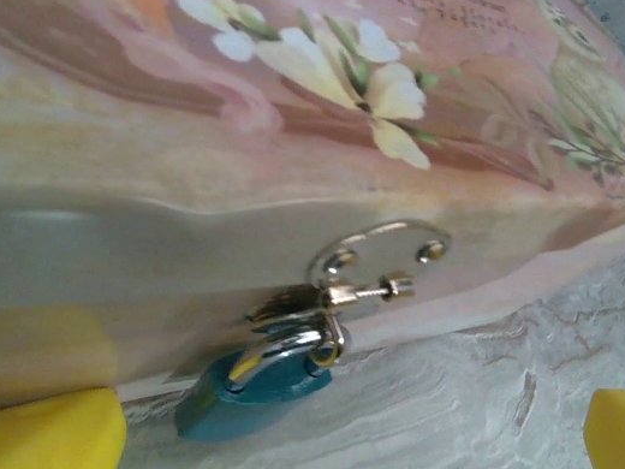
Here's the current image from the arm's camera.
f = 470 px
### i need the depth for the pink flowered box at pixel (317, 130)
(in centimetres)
6 centimetres.

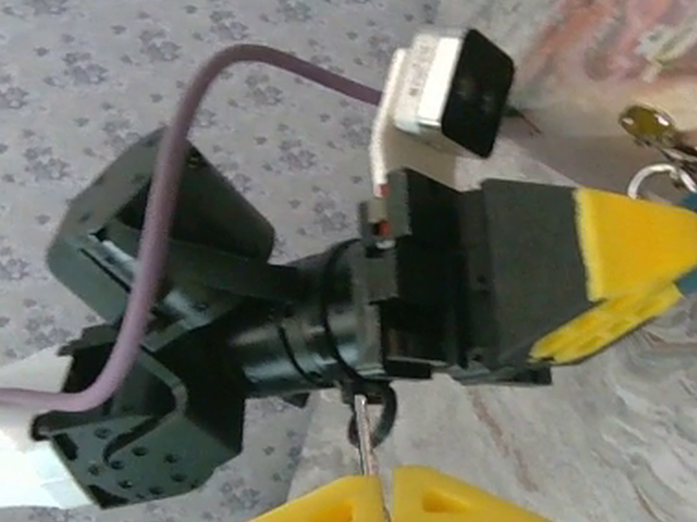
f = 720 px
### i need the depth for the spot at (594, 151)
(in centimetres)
26 centimetres.

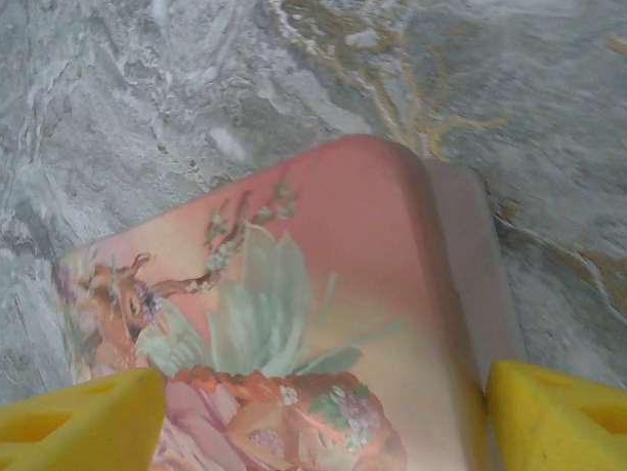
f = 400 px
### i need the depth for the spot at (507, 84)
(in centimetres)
15 centimetres.

